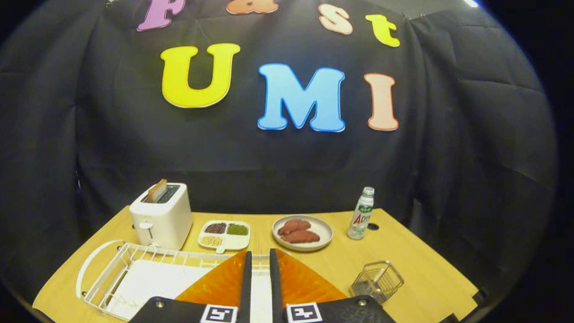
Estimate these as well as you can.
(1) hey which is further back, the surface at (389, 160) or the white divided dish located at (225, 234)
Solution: surface at (389, 160)
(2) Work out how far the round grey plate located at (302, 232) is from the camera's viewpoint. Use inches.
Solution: 25
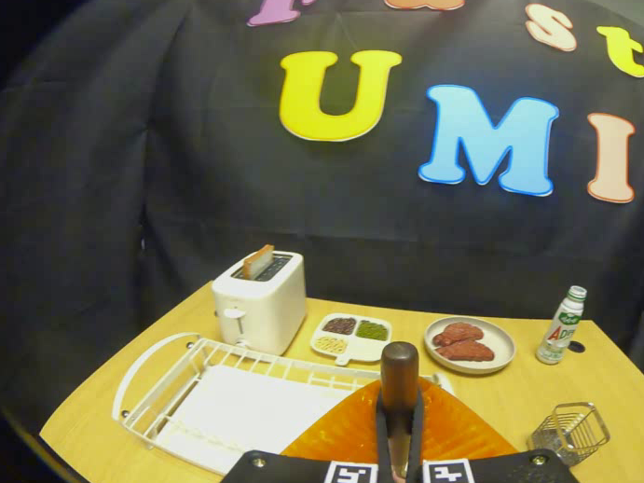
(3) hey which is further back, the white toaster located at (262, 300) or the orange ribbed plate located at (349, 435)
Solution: white toaster
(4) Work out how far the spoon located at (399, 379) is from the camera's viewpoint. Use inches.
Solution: 4
